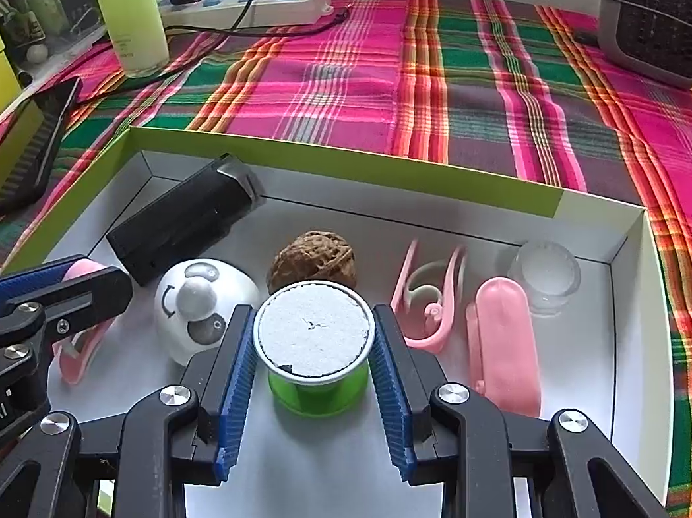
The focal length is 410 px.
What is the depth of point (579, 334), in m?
0.122
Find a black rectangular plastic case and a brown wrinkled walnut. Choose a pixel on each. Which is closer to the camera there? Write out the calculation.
Black rectangular plastic case: pixel (180, 223), depth: about 15.6 cm
Brown wrinkled walnut: pixel (312, 259), depth: about 13.1 cm
Compare the depths: 13.1 < 15.6
Closer: brown wrinkled walnut
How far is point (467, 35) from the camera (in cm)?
30.6
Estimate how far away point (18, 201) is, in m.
0.218
